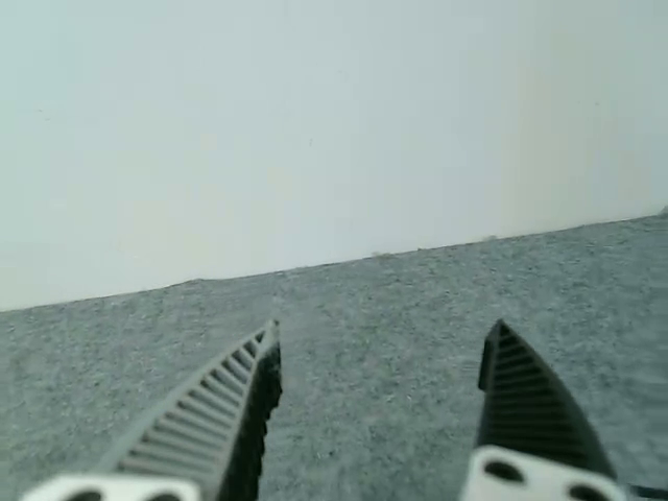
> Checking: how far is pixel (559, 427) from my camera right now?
~8.4 centimetres
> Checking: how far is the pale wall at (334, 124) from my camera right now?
~40.6 centimetres
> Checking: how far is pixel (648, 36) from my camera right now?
~39.8 centimetres
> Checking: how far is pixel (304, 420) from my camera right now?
~29.5 centimetres
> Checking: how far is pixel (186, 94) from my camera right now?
~38.0 centimetres
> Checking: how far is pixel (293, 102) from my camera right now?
~39.3 centimetres
